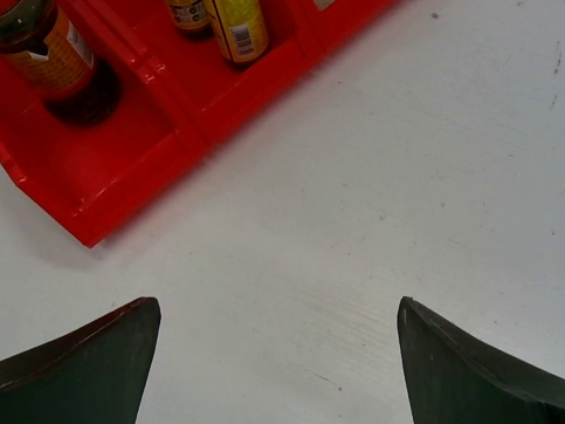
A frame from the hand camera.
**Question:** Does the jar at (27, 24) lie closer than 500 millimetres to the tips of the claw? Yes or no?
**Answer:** Yes

